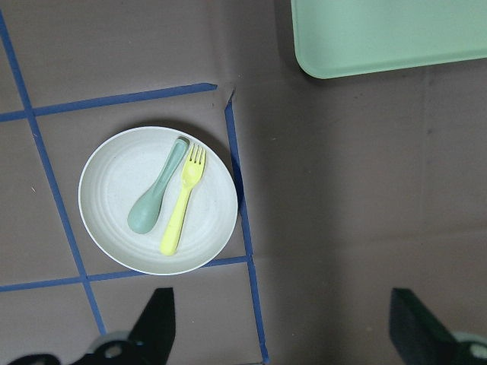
Considering only width, is the off-white plate at <124, 166> too wide to pass between fingers opened to 30 centimetres?
Options: Yes | No

No

Please state how far the off-white plate at <124, 166> has to travel left/right, up/down and forward/back, in directions relative to the camera, to get to the fork at <193, 167>.
Options: right 9.0 centimetres, then down 0.1 centimetres, then back 0.7 centimetres | left 9.0 centimetres, then down 0.1 centimetres, then back 0.7 centimetres

right 9.0 centimetres, then down 0.1 centimetres, then back 0.7 centimetres

